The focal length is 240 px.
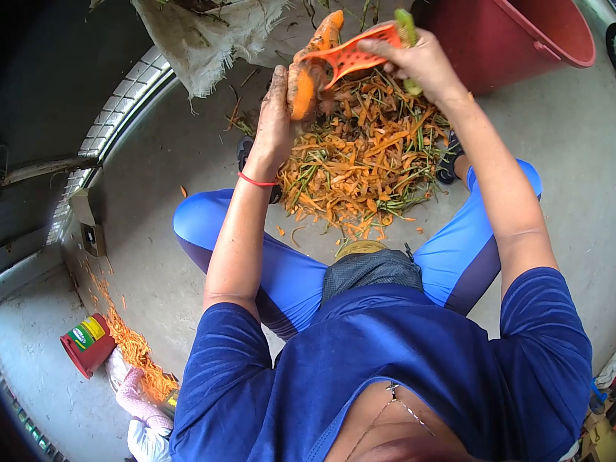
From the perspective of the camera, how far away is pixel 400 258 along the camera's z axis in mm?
400

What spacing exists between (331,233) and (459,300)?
53.8 centimetres

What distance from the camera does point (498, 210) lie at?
0.771ft

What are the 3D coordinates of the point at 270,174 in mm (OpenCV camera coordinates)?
(-51, -75, 308)

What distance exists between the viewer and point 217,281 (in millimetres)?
307

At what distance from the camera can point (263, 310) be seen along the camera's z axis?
429 millimetres

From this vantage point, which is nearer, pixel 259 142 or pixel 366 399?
pixel 366 399

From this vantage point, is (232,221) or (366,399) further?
(232,221)

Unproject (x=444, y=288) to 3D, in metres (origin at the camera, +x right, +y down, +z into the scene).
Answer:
(0.245, 0.106, 0.370)

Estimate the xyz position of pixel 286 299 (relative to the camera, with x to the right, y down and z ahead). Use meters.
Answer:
(-0.041, 0.125, 0.421)

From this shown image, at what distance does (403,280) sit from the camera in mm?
400

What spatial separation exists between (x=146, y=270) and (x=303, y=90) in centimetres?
127.1

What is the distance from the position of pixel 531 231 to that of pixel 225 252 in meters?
0.413

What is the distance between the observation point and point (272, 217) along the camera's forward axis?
2.852 feet

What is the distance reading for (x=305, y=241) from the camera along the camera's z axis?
2.880ft

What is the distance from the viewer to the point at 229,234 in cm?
30.9

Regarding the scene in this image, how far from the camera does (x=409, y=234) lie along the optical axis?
0.794m

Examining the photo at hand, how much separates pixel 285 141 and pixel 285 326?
0.327 m

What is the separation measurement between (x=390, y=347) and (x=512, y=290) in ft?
0.506

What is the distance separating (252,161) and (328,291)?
0.919 ft
